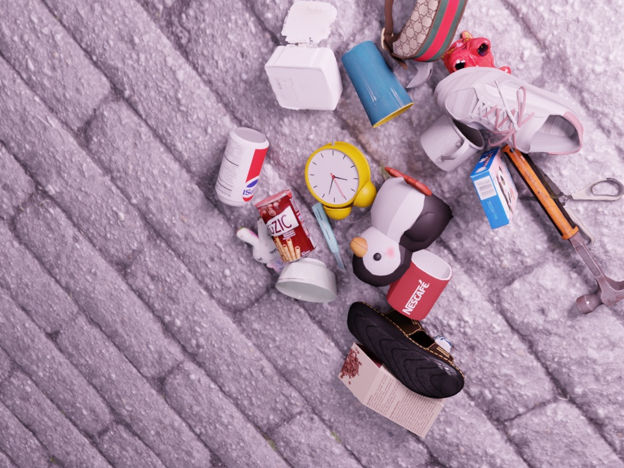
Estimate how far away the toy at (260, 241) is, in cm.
116.0
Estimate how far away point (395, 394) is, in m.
1.137
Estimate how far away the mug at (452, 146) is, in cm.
93.8
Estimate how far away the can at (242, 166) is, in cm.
109.2
